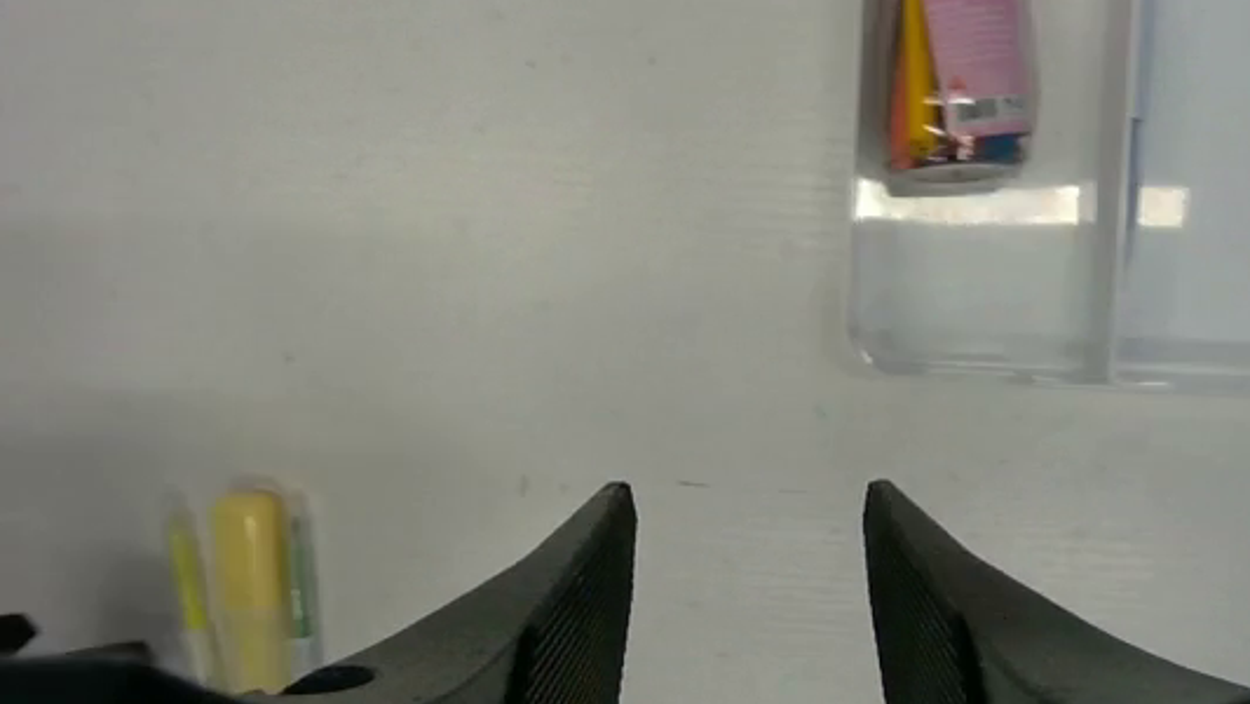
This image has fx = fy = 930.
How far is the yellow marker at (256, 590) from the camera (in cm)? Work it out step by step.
Real span ≈ 2.4 cm
Edges: (219, 592), (284, 590)
Span in the image = sqrt((284 - 219)^2 + (592 - 590)^2) = 65 px
Distance from the camera = focal length * real span / span in the image = 930 * 2.4 / 65 = 34.3 cm
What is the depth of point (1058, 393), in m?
0.305
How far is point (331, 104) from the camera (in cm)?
32.9
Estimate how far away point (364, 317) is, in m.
0.336
